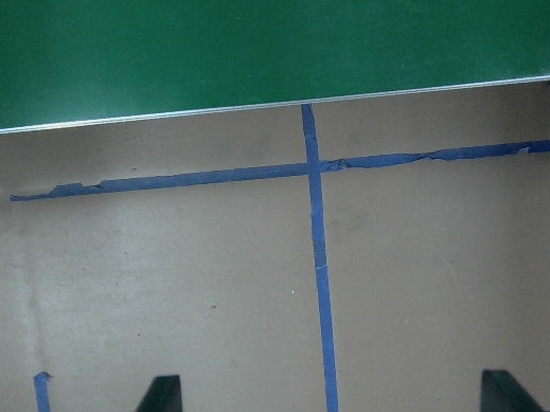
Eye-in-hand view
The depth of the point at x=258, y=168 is 414 mm.
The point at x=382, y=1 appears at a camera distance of 330 mm.
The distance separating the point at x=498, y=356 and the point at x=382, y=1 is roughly 317 mm.
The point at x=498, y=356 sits 432 mm from the camera.
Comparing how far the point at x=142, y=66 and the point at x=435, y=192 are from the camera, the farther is the point at x=435, y=192.
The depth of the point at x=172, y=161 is 413 mm.
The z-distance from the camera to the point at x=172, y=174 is 414 mm.
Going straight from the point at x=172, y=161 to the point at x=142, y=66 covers 97 mm.
